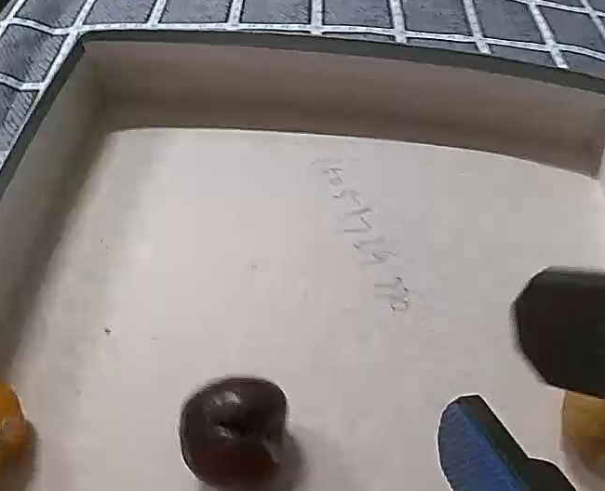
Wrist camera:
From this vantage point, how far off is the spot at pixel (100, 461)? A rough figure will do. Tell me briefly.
From the viewpoint of this photo, the spot at pixel (100, 461) is 6 in away.

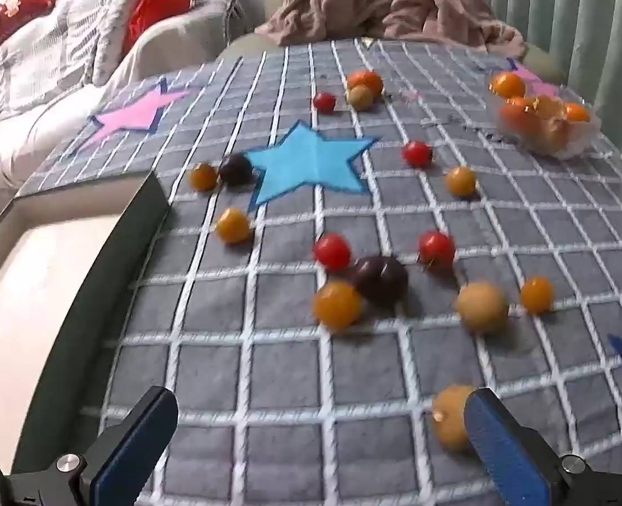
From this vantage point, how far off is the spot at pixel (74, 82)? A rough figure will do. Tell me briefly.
From the viewpoint of this photo, the spot at pixel (74, 82) is 46 in away.

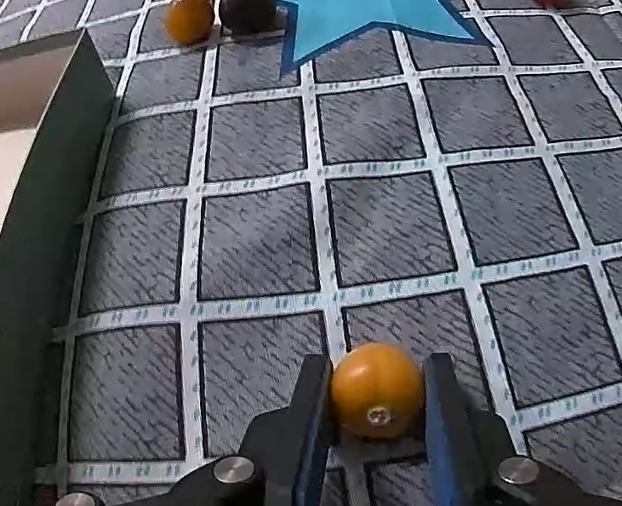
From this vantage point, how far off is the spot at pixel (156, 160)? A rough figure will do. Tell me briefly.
From the viewpoint of this photo, the spot at pixel (156, 160) is 7 in away.

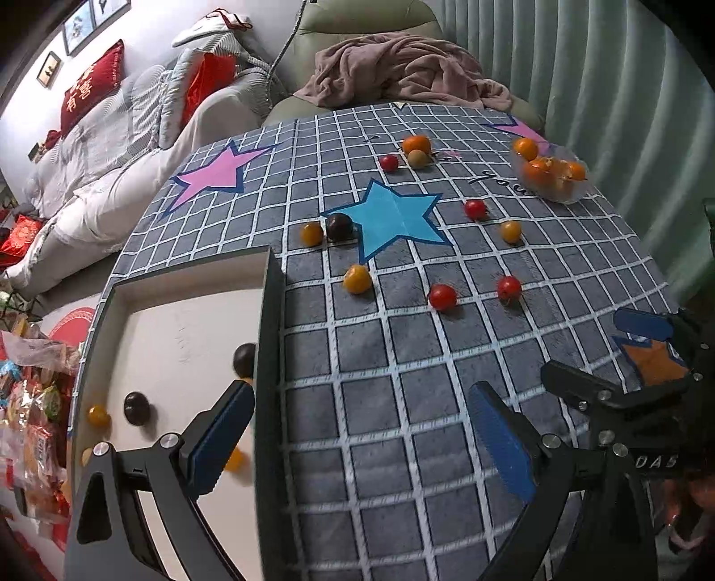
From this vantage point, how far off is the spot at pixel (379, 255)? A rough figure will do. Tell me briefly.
From the viewpoint of this photo, the spot at pixel (379, 255) is 9 in away.

